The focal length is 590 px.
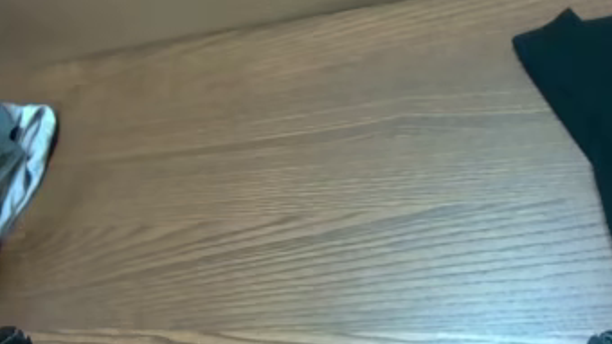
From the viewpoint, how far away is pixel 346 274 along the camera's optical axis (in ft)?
1.92

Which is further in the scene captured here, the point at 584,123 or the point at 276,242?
the point at 276,242

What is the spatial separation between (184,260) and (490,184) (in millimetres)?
337

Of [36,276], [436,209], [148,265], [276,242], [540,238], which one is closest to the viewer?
[540,238]

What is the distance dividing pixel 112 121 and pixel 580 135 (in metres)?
0.56

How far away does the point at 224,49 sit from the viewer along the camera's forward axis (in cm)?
75.0

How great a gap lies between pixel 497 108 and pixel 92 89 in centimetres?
53.9

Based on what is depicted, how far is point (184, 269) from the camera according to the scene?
651mm

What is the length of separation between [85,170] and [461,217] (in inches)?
18.78

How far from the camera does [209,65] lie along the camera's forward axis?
74.8 centimetres

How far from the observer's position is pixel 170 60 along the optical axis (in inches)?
30.57

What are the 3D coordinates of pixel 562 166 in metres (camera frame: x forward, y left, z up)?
(0.551, -0.243, 0.005)

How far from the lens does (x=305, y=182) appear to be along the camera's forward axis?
639mm

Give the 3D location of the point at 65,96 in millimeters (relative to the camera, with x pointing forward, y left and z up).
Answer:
(822, 340, 107)

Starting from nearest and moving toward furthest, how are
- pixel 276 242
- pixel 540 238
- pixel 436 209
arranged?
1. pixel 540 238
2. pixel 436 209
3. pixel 276 242

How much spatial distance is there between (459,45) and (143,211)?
0.41 meters

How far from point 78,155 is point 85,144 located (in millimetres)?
17

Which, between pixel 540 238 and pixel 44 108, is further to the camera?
pixel 44 108

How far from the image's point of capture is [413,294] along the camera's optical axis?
55.7 centimetres

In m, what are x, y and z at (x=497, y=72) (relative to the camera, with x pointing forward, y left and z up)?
(0.608, -0.202, 0.104)

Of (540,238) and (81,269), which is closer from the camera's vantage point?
(540,238)

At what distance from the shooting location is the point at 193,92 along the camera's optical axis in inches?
29.17

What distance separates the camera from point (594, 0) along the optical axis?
0.60 m
